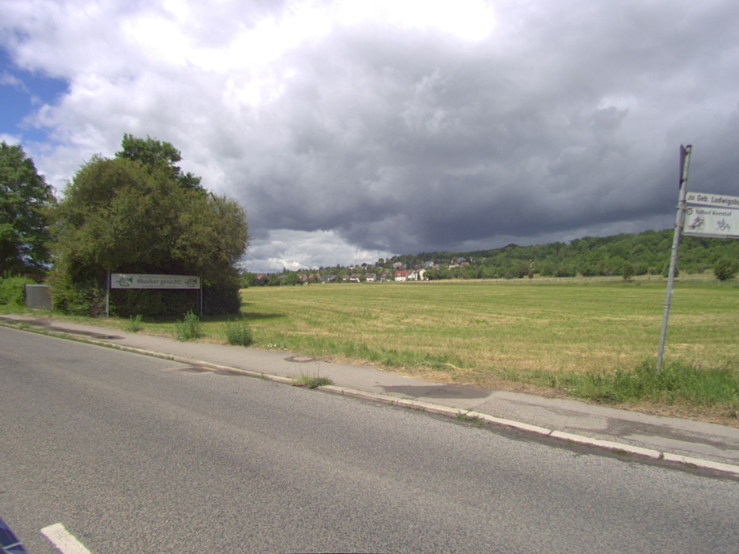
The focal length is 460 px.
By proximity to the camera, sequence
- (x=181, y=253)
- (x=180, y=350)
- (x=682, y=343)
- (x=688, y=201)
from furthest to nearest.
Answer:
1. (x=181, y=253)
2. (x=682, y=343)
3. (x=180, y=350)
4. (x=688, y=201)

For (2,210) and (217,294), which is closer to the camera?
(217,294)

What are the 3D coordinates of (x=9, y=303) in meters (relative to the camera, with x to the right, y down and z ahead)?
(-25.07, 1.78, 30.52)

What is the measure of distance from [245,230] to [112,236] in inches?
332

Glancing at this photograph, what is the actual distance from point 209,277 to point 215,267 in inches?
36.1

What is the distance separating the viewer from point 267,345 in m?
11.3

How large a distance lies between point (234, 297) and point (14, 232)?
84.1 feet

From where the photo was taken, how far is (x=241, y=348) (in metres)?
11.6

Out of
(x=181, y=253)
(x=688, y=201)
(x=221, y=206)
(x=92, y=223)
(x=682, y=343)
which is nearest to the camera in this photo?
(x=688, y=201)

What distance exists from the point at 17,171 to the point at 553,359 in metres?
49.1

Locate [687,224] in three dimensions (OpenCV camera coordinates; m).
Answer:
(4.42, -0.71, 6.72)

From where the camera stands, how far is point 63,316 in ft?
77.6

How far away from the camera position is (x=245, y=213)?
27.2m

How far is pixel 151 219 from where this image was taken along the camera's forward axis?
22153 millimetres

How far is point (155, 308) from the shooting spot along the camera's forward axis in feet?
77.5

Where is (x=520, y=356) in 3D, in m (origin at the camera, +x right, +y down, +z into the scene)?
(3.26, 1.69, 10.24)

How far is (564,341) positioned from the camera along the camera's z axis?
1281cm

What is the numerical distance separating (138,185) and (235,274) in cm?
675

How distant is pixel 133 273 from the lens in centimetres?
2261

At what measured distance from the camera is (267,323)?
80.9ft

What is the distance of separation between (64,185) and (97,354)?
15381 mm

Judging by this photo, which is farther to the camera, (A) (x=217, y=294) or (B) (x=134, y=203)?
(A) (x=217, y=294)

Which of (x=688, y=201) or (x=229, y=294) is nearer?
(x=688, y=201)
